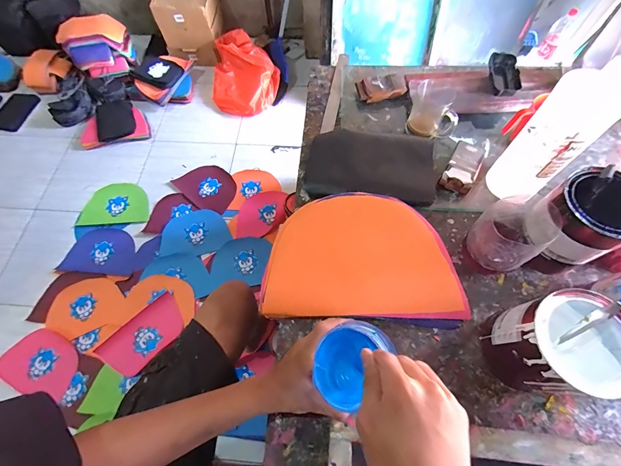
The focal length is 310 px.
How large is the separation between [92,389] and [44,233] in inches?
27.93

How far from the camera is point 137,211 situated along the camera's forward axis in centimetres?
132.7

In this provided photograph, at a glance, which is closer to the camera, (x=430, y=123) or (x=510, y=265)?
(x=510, y=265)

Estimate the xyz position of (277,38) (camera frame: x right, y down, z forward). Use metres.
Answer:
(-0.177, -1.030, 1.633)

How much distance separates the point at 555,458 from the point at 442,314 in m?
0.197

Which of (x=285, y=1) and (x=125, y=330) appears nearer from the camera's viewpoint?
(x=125, y=330)

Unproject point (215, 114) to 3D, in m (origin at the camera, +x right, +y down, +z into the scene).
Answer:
(-0.472, -0.590, 1.535)

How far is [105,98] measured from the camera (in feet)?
5.171

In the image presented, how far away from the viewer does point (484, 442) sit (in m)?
0.372

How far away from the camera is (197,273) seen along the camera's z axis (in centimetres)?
119.1

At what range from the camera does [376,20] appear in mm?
1288

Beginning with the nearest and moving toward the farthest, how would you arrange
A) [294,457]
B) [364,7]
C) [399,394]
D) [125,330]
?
[399,394]
[294,457]
[125,330]
[364,7]

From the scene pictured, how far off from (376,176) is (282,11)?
1350 mm

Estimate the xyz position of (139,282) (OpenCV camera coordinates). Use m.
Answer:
(-0.654, 0.190, 1.177)

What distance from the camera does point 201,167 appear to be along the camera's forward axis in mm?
1419

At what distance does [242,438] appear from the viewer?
0.932m

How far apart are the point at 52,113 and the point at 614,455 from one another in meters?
2.277

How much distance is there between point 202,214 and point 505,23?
162.1cm

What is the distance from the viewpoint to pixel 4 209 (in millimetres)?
1397

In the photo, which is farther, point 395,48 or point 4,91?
point 4,91

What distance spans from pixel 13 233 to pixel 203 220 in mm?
829

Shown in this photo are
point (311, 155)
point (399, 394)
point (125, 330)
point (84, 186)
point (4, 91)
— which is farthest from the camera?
point (4, 91)

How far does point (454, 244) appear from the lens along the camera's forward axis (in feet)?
1.736
